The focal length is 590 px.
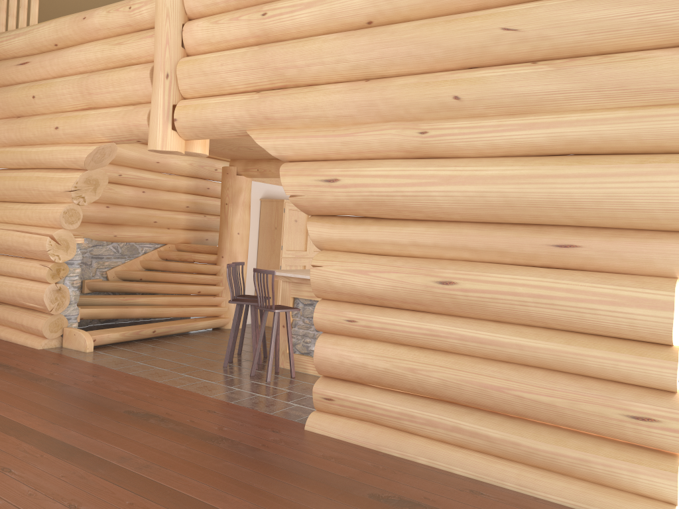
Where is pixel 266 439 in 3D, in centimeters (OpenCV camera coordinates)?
(-62, 157, 501)

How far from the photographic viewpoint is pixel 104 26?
7325 mm

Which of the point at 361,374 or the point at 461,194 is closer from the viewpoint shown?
the point at 461,194

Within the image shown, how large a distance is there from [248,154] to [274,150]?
4157 mm

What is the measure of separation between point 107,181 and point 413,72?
487 centimetres

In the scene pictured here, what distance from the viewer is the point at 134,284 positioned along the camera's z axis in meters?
9.92

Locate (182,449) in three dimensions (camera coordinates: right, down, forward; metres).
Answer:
(-1.24, 1.54, 4.64)

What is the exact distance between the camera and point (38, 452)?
438cm

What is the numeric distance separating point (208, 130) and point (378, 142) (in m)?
2.14

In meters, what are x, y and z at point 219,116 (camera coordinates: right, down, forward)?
(-1.24, -1.43, 6.11)

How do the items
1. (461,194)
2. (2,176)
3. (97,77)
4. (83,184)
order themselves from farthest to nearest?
(2,176) > (83,184) > (97,77) > (461,194)

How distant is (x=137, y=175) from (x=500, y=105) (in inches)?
296

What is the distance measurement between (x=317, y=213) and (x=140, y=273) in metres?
5.83

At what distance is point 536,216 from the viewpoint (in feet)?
14.3

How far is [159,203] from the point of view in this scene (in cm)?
1078

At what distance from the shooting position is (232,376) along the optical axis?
7.11 metres

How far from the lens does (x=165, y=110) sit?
6.52 m

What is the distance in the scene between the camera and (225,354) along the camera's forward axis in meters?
7.56

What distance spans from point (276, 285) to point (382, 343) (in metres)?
6.16

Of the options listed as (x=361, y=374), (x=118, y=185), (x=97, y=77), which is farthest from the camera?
(x=118, y=185)

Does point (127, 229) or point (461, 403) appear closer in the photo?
point (461, 403)

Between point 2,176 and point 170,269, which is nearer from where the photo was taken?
point 2,176

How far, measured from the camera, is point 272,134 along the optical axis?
577 cm
